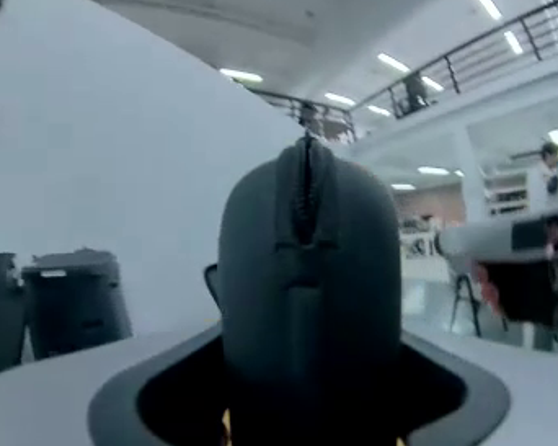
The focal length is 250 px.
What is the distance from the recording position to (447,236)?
0.537ft

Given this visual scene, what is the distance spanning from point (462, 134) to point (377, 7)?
3.113 meters

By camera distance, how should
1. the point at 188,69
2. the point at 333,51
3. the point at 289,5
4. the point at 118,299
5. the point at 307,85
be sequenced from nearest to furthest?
the point at 118,299, the point at 188,69, the point at 289,5, the point at 333,51, the point at 307,85

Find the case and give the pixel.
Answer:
[310, 322]

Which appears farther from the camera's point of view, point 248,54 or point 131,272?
point 248,54

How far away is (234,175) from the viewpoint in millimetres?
2273

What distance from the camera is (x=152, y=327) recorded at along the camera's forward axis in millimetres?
1837

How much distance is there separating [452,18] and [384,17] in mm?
1412

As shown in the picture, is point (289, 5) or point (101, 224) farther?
point (289, 5)

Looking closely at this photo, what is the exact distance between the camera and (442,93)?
3888 mm

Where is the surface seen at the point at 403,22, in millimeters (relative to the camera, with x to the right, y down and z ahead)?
(2436, -4043, 3624)

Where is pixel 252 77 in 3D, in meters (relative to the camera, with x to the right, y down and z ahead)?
(-0.779, -3.794, 5.837)

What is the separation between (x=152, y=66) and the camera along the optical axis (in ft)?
6.382

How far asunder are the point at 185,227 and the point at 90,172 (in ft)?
2.896

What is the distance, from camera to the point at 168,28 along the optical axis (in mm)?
4253

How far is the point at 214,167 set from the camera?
86.04 inches

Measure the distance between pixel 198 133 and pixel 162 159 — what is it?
1.340 ft

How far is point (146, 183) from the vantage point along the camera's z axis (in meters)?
1.900
